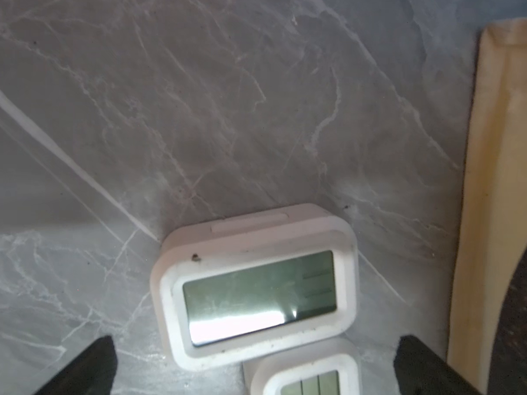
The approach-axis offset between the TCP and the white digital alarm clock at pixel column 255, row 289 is 2.9cm.
